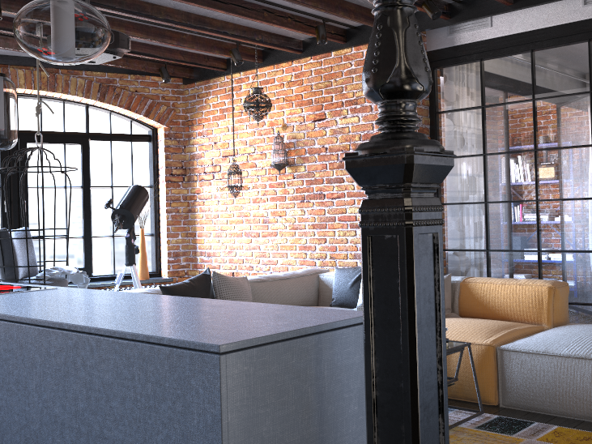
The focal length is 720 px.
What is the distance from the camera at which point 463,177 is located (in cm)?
569

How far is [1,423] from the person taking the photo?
7.73 feet

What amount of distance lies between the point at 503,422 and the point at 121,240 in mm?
42064

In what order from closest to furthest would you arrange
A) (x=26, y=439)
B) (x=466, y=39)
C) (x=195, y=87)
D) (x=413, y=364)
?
(x=413, y=364) < (x=26, y=439) < (x=466, y=39) < (x=195, y=87)

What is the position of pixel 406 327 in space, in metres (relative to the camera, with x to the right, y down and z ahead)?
(0.25, 0.24, 1.61)

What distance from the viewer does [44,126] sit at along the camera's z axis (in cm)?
4291

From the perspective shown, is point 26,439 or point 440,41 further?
point 440,41

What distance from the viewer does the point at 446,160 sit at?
5.50 ft

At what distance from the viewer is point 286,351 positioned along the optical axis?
1.78m

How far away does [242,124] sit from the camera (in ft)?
23.4

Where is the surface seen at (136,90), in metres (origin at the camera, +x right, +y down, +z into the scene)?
(-1.65, -1.37, 7.48)

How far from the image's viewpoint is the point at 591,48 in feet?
16.3

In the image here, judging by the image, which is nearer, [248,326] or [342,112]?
[248,326]

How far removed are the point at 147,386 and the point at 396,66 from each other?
99 cm

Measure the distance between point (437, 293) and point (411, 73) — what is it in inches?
20.4

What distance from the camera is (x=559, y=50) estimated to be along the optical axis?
5.12 meters

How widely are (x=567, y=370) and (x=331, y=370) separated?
2369 mm

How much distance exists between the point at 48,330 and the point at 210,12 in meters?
3.95

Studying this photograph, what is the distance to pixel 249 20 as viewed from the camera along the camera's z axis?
229 inches

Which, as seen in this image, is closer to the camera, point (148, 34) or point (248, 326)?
point (248, 326)

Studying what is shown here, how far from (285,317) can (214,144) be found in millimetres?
5559

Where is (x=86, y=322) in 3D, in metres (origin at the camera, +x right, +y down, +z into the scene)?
(-0.59, 0.28, 2.06)

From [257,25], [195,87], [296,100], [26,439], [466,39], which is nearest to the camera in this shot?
[26,439]
